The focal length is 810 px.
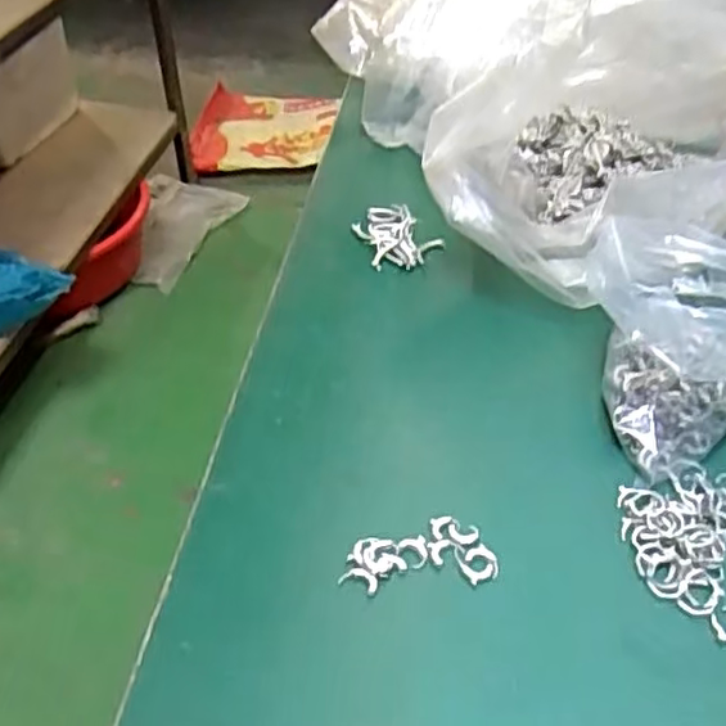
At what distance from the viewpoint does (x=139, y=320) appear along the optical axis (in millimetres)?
1550

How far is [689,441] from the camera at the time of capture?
40.9 centimetres

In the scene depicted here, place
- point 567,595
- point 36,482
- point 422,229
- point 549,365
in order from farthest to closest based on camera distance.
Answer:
1. point 36,482
2. point 422,229
3. point 549,365
4. point 567,595

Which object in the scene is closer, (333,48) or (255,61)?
(333,48)

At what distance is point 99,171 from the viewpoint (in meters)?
1.64

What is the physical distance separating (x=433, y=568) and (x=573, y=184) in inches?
12.28

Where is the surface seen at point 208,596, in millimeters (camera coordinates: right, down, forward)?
(-65, 99, 347)

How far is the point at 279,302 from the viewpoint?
0.50m

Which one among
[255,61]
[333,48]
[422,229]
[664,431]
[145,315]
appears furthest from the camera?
[255,61]

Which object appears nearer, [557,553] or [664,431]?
[557,553]

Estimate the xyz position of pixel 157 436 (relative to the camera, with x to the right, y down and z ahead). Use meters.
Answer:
(-0.352, 0.125, 1.406)

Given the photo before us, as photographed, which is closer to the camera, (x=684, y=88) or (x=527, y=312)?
(x=527, y=312)

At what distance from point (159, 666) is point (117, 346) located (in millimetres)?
1261

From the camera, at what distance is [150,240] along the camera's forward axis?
5.853 feet

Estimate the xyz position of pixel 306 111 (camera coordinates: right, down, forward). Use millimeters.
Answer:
(-143, -643, 2048)

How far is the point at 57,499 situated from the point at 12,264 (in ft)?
1.23

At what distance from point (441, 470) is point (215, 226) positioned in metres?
1.49

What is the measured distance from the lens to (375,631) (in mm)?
340

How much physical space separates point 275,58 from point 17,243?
1.12 meters

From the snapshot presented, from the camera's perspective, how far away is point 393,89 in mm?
633

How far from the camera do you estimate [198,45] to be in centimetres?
229.9

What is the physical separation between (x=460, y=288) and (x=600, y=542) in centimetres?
20.0

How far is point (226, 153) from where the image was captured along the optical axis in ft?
6.46
